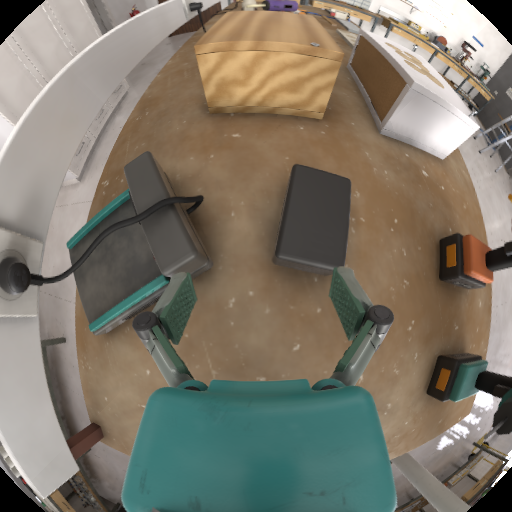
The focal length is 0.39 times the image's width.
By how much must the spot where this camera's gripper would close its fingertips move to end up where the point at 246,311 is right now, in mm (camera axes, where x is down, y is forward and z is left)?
(45, 92, 15)

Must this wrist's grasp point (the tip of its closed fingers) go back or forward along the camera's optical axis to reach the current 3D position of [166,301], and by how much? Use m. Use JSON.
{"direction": "back", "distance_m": 0.032}

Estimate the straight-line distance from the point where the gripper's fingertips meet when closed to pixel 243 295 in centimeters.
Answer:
10.1

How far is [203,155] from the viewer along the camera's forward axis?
0.877 feet

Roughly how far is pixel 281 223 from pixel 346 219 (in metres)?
0.071

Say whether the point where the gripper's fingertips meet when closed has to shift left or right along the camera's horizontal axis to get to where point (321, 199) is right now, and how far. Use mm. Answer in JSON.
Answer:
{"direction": "right", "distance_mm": 66}

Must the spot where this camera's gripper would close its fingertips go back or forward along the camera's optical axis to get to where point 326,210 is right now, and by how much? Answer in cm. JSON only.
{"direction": "forward", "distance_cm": 6.2}

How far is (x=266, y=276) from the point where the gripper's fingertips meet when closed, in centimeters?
10.0

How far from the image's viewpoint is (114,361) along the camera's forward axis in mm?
211

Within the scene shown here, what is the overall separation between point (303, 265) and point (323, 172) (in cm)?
10.9

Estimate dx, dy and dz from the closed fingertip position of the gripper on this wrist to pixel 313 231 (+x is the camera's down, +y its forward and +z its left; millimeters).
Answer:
(-44, 58, -53)

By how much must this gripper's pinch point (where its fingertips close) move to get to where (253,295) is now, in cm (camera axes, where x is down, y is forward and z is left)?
(2.7, 9.6, 0.7)

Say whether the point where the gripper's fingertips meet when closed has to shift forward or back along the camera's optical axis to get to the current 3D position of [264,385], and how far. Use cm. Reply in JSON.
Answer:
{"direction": "back", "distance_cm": 8.2}

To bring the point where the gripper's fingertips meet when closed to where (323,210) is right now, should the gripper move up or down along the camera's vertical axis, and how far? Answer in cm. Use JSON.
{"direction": "up", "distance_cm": 6.7}

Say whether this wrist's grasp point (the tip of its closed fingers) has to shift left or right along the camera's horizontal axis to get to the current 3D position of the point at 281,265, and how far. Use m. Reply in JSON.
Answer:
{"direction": "right", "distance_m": 0.025}

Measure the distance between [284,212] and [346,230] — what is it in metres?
0.068

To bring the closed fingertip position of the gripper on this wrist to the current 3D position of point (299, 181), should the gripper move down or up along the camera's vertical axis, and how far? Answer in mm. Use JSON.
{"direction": "up", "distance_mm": 100}

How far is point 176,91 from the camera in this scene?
12.03 inches

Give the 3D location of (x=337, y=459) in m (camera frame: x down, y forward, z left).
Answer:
(0.048, 0.026, -0.019)

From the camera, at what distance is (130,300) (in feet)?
0.622
